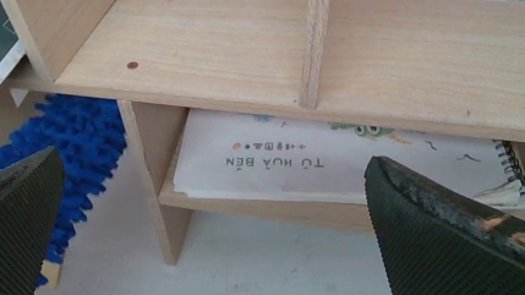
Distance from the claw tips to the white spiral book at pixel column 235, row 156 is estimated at 29 centimetres.
